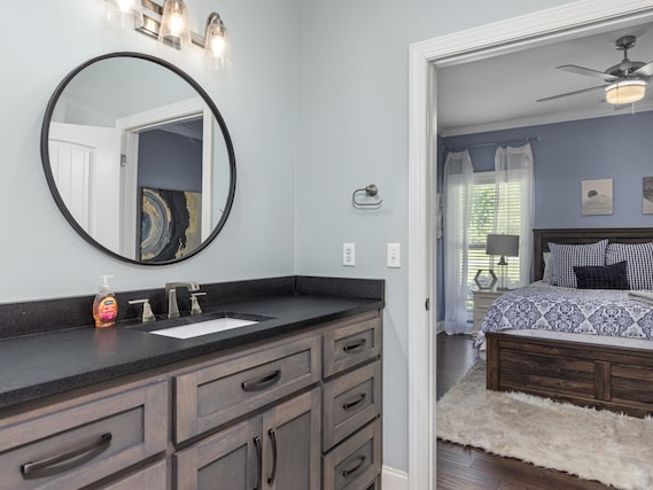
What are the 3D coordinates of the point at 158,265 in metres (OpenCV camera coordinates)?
(-0.68, 0.08, 1.75)

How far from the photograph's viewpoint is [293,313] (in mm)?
1669

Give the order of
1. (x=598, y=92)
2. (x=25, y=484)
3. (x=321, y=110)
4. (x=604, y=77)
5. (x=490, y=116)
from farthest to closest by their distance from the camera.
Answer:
(x=490, y=116) → (x=598, y=92) → (x=604, y=77) → (x=321, y=110) → (x=25, y=484)

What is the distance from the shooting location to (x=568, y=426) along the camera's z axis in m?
2.81

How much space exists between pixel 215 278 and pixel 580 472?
2183 mm

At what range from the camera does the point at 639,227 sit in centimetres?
475

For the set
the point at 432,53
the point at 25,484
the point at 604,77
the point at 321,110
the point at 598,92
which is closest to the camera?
the point at 25,484

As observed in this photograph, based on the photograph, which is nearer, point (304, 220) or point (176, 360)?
point (176, 360)

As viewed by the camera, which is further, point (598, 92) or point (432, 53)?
point (598, 92)

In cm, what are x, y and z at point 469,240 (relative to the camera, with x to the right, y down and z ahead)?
(195, -6, 578)

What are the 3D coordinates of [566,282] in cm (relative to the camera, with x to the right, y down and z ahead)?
(270, 43, 476)

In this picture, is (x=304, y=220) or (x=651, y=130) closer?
(x=304, y=220)

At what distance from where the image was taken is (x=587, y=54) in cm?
356

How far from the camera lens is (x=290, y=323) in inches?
57.8

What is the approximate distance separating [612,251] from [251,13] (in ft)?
14.9

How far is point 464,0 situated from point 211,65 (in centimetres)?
118

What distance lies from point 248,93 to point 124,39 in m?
0.65

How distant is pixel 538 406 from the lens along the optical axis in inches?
123

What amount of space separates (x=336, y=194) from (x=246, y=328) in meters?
1.12

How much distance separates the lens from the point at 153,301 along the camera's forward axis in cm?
170

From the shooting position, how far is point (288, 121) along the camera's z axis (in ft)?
7.91

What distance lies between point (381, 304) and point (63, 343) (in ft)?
4.26

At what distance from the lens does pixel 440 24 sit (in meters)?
1.98
